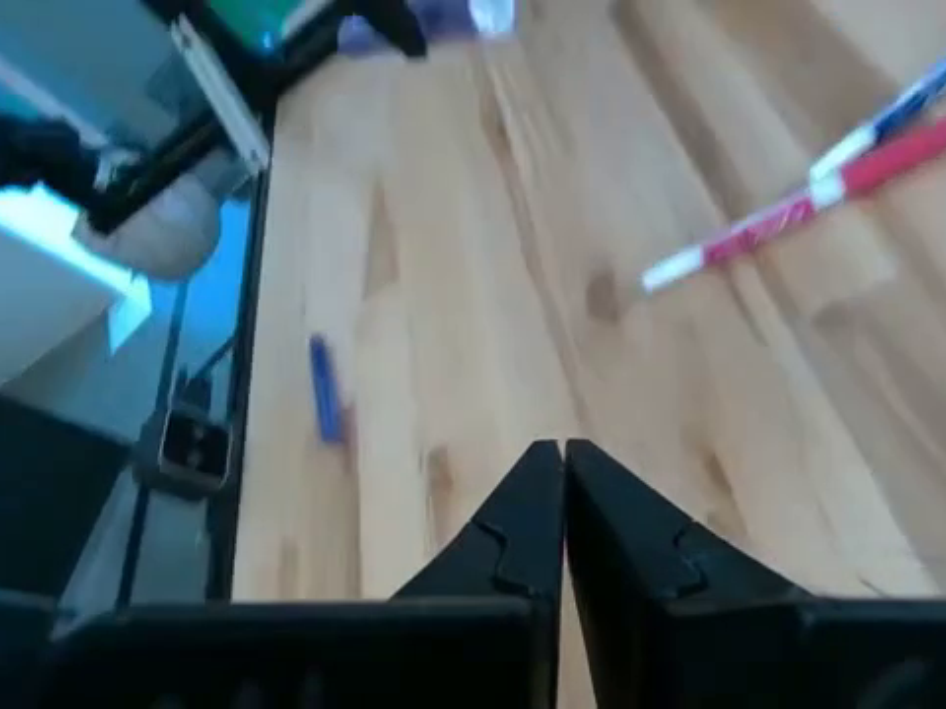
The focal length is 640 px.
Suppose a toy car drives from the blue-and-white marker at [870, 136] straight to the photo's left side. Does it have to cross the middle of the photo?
yes
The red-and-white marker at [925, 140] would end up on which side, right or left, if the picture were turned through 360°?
right
